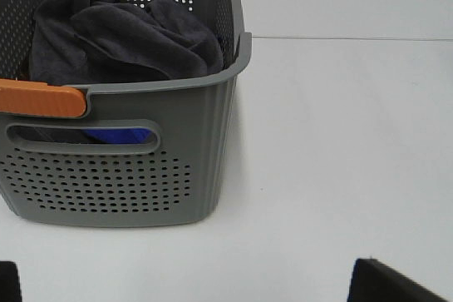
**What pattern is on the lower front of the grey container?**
Rows of small holes

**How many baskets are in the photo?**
One

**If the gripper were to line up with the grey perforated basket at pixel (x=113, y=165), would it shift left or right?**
left

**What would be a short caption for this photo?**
Laundry basket on a white surface

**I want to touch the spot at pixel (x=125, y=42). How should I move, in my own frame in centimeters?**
left by 6.7, then up by 5.3, then forward by 43.5

